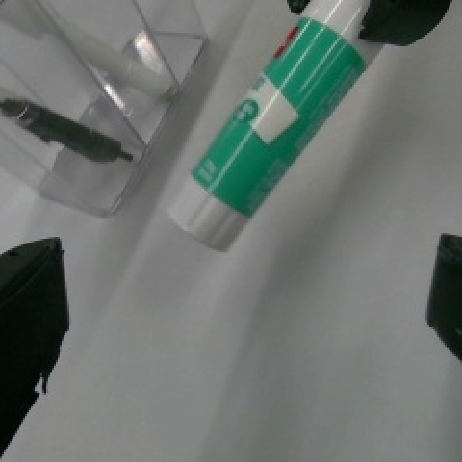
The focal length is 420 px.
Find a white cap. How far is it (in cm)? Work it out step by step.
Pixel: (203, 216)
Edges: (178, 197), (234, 237)
Apparent span = √((234 − 178)² + (237 − 197)²) = 69 px
Real span ≈ 2.2 cm
Depth = focal length × real span ÷ apparent span = 420 × 2.2 ÷ 69 = 13.4 cm
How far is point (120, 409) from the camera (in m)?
0.173
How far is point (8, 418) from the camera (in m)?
0.071
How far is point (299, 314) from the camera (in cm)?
16.5
